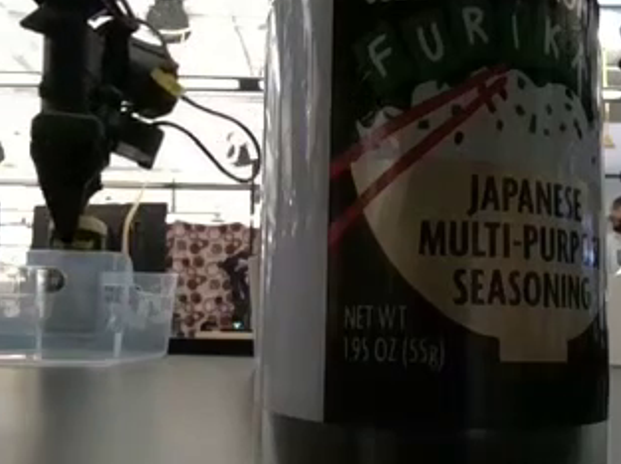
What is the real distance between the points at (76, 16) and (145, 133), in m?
0.137
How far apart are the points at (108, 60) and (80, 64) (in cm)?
5.8
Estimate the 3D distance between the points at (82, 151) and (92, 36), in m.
0.127
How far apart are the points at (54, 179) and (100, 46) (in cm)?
14.5
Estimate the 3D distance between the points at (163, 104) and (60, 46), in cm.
11.8
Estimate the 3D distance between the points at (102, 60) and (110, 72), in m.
0.028
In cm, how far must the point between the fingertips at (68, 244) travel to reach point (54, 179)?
6.6
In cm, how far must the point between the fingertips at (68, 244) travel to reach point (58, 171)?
7.0
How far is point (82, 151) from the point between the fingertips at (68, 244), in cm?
9.3
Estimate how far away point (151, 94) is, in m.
0.667
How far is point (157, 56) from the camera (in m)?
0.689
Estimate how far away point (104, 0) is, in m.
0.609
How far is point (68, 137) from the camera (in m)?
0.522
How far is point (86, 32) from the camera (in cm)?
60.4
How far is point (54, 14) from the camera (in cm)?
59.2
